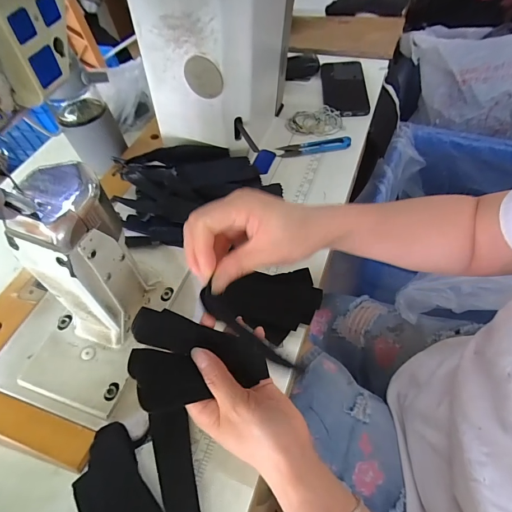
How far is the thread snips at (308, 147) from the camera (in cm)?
52.4
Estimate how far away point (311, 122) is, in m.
0.552
